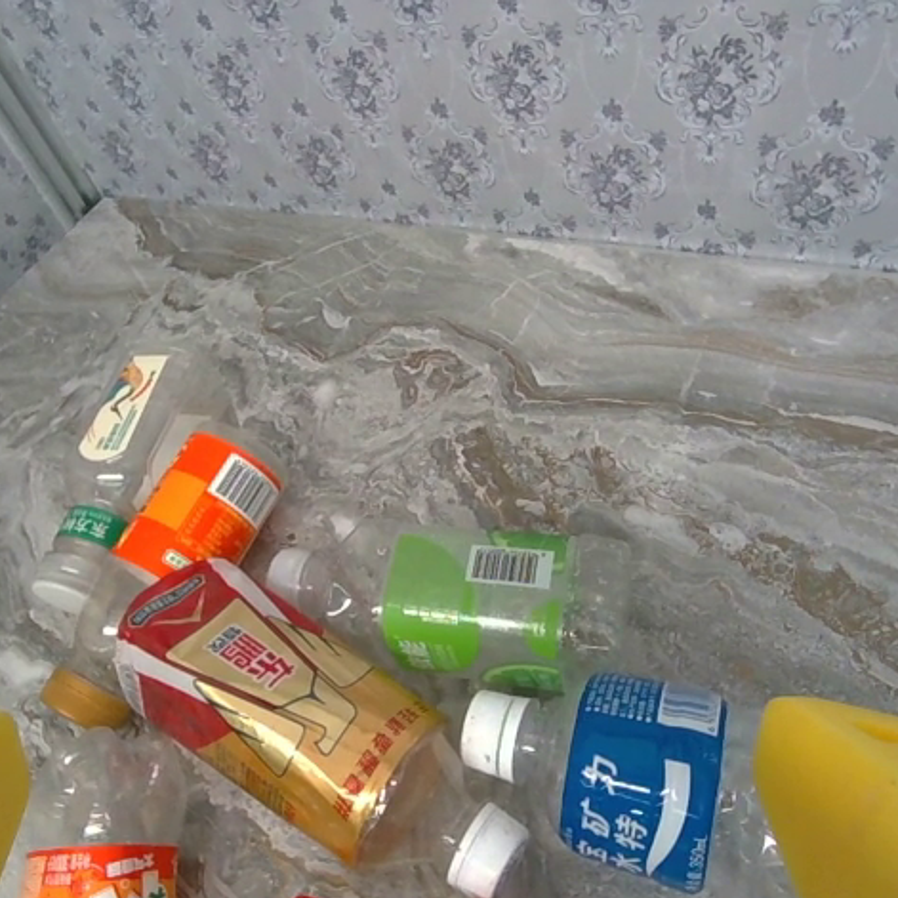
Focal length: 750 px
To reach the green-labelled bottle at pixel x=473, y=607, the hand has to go right.
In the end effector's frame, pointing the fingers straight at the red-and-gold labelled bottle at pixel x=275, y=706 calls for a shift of 40 mm left and 130 mm down.
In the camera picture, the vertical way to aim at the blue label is down.
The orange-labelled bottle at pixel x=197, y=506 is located 287 mm from the end effector's fingertips.
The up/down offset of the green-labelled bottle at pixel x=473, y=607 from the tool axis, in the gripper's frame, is 107 mm down.
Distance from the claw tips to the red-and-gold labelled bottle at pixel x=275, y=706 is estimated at 196 mm.
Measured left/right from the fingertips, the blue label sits 78 mm right.
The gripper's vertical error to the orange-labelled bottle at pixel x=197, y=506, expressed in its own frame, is 105 mm down.
